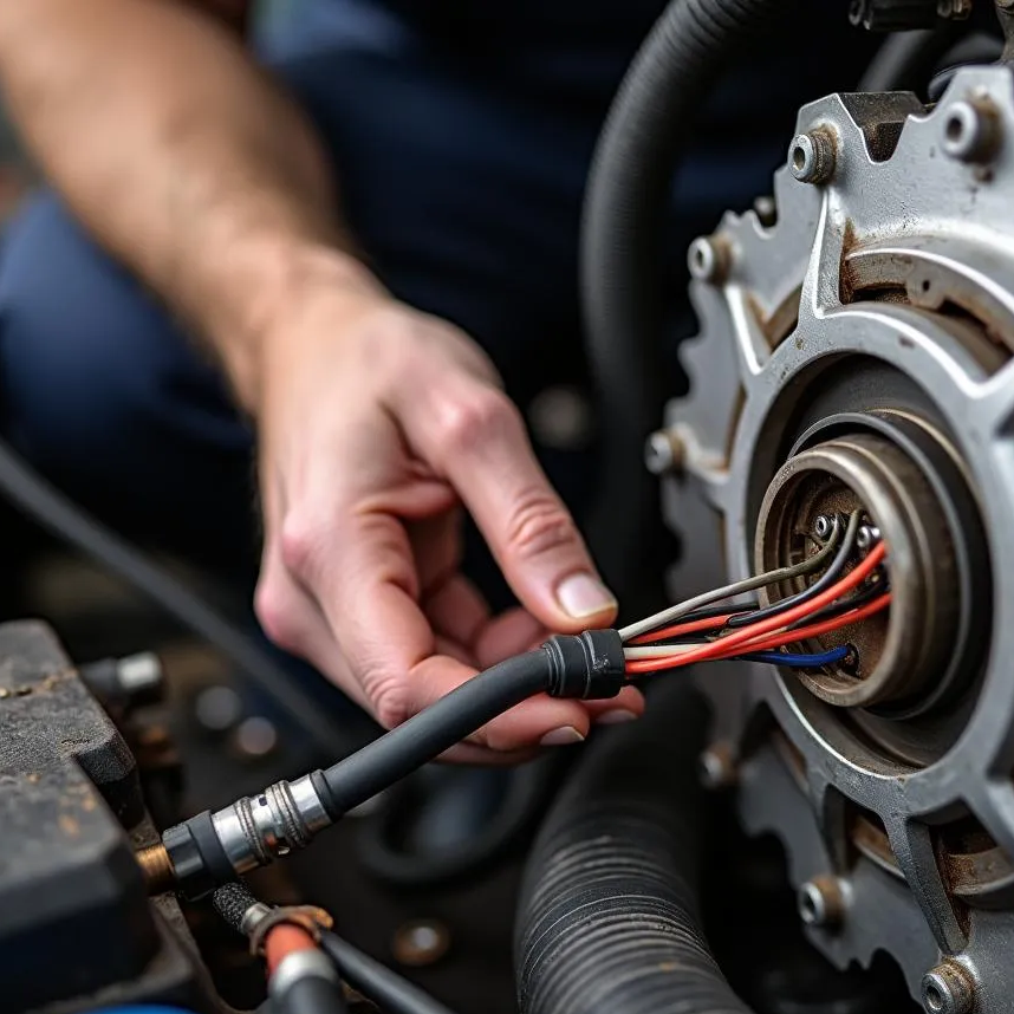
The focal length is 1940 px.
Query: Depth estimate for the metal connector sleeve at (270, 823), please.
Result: approximately 52.6 cm
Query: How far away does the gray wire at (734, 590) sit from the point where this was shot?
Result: approximately 54.3 cm
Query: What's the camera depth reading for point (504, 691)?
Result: approximately 53.1 cm
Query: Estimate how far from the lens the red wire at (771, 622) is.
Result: approximately 52.8 cm
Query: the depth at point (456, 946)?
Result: approximately 73.8 cm
